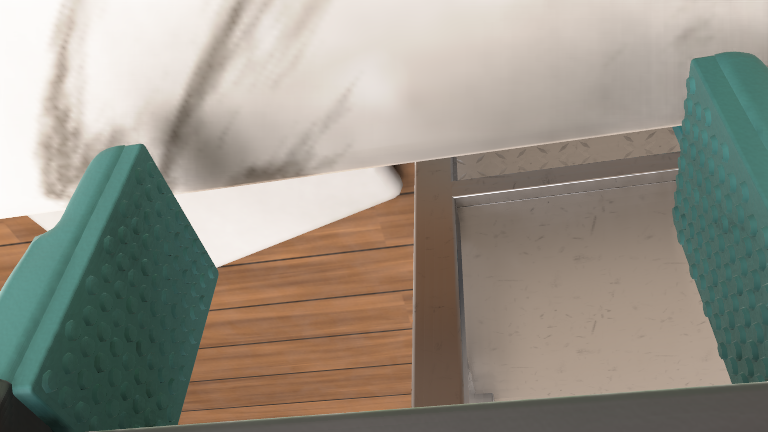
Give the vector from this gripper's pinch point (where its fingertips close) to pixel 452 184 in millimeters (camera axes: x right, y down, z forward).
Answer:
(60, -24, 535)

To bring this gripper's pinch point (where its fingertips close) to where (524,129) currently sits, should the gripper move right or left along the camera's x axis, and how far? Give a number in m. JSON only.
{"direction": "right", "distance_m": 0.022}

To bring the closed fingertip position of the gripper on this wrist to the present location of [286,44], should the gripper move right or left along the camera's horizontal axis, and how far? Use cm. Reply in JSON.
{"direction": "left", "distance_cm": 2.4}

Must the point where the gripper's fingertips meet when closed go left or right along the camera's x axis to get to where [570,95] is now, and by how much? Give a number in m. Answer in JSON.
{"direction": "right", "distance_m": 0.029}

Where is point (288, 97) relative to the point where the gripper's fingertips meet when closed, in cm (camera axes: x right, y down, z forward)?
(-2.5, -1.7, 0.3)

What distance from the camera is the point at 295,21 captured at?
12.2 centimetres

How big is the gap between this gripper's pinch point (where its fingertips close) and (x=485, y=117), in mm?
19

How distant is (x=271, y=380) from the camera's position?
1636 mm

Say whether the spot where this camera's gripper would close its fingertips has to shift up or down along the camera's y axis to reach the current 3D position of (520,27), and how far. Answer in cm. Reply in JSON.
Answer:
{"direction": "up", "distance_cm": 2.7}

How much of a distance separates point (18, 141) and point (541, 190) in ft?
1.79

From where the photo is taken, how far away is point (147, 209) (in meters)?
0.12

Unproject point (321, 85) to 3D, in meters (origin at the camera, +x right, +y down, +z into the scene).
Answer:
(-0.012, -0.025, 0.131)

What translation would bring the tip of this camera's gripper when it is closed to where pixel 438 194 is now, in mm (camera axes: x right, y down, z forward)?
(46, -14, 530)

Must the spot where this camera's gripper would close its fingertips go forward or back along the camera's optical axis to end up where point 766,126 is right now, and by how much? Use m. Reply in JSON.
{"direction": "back", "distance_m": 0.037}

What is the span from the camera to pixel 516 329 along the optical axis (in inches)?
31.35

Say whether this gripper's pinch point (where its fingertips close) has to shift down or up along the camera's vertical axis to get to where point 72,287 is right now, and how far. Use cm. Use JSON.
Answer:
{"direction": "down", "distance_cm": 1.7}

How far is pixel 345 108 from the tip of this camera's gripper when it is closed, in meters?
0.02

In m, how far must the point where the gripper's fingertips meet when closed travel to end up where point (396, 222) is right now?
1.11

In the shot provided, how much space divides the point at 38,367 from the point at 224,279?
1.32 metres

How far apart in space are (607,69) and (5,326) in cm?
10.8
